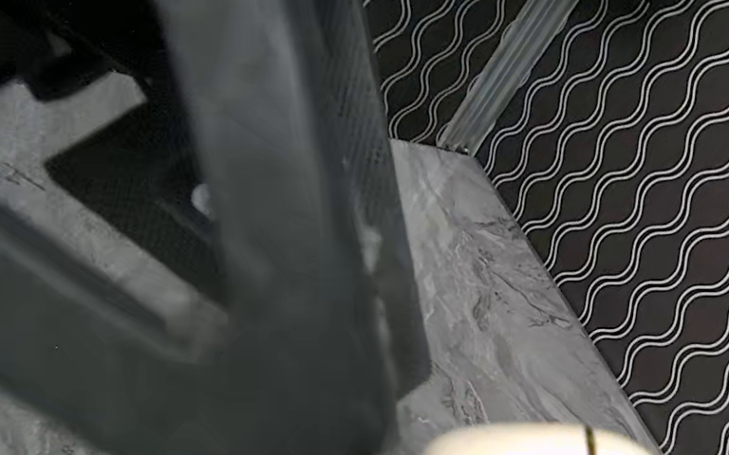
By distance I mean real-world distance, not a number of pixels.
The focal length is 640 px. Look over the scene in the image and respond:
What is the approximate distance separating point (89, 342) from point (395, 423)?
0.083 feet

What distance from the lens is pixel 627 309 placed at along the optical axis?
671mm

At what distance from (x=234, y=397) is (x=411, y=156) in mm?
701

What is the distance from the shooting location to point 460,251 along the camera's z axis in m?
0.662

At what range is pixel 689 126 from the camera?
2.067 ft

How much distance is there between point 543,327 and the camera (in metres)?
0.635

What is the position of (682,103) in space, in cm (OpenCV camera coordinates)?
(34.6, -12.9, 64.0)

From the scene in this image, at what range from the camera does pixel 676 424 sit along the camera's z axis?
61.1cm

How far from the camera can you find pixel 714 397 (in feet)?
1.907

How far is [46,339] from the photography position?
5.8cm

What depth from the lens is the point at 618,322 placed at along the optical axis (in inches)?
26.81

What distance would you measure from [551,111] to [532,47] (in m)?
0.083

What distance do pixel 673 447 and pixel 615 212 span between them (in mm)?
254

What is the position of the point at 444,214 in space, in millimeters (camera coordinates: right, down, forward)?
(90, -13, 696)

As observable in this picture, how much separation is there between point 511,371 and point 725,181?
0.293m

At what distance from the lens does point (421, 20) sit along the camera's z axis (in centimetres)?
74.9

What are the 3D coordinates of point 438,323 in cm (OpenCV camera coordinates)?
(6.7, 8.0, 56.3)

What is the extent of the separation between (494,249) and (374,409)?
2.144 feet
